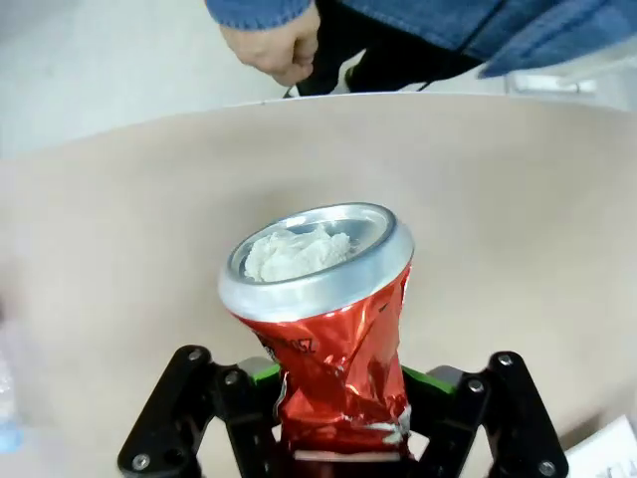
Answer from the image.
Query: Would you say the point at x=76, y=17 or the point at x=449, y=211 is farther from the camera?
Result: point at x=76, y=17
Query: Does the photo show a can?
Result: yep
